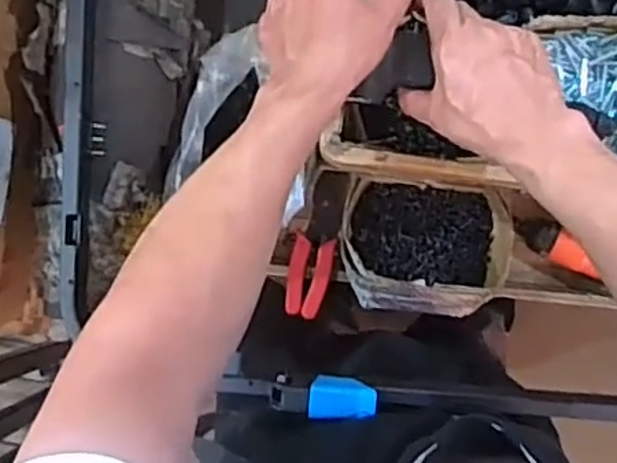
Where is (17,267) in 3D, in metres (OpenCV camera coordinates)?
(-0.297, 0.037, 0.789)

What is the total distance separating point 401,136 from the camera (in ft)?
2.533

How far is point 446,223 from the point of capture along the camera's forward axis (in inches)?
33.09

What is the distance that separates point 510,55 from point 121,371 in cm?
35.0

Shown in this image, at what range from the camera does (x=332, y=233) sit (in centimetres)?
85.2

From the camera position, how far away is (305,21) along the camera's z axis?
1.854 feet

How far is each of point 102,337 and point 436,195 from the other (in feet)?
1.557

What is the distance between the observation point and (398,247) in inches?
32.68

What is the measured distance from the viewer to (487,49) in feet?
1.848

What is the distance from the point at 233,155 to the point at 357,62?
0.118m

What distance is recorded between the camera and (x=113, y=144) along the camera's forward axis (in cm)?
66.3

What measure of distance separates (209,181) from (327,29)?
142mm

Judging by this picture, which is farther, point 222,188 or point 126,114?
point 126,114

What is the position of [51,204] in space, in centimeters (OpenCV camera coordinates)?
(-22.3, -2.3, 67.1)

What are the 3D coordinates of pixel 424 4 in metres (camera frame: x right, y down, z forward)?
(0.089, -0.175, 0.600)

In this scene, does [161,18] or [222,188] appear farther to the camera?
[161,18]

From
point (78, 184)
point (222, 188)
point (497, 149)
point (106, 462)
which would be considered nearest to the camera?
point (106, 462)

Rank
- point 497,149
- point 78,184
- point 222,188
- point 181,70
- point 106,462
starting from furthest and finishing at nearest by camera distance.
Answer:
point 181,70 > point 78,184 > point 497,149 > point 222,188 > point 106,462

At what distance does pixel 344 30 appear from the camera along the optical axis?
55.6 cm

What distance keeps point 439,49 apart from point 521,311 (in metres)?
0.947

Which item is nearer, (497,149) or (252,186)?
(252,186)

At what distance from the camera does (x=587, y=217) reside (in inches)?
20.56

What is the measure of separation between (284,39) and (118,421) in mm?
300
